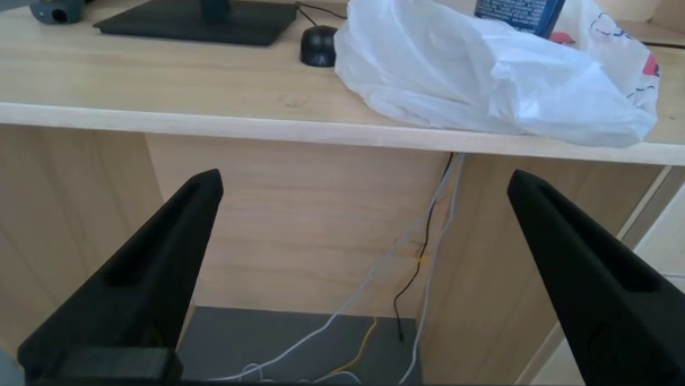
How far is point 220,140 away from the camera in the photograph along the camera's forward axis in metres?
0.781

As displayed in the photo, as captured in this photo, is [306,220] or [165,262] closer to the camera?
[165,262]

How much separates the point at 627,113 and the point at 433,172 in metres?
0.596

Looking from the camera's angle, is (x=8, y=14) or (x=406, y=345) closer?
(x=8, y=14)

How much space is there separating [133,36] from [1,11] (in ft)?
0.789

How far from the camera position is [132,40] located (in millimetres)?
436

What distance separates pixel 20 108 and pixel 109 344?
352mm

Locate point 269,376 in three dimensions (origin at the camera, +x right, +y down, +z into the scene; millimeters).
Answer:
(-203, 503, 1002)

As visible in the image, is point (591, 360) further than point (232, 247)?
No

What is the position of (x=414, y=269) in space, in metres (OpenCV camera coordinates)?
(0.190, 0.209, 0.997)

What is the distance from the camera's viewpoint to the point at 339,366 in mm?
1016

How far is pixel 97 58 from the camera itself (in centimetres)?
38.8

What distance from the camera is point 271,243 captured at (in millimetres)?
965

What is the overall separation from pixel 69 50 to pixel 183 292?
17.58 inches

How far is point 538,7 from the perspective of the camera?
10.94 inches

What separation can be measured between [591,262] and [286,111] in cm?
26.4

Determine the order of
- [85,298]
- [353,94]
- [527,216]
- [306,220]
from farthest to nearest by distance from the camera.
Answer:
[306,220], [353,94], [527,216], [85,298]

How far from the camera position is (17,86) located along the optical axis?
0.333 m

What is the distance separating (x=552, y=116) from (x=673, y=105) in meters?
0.239

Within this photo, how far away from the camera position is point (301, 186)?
84.3cm

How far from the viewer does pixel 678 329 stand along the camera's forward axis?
0.071 m

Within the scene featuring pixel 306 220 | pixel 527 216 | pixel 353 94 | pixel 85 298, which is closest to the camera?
pixel 85 298

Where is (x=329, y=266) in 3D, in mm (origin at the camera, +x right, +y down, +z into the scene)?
(-39, 202, 1008)
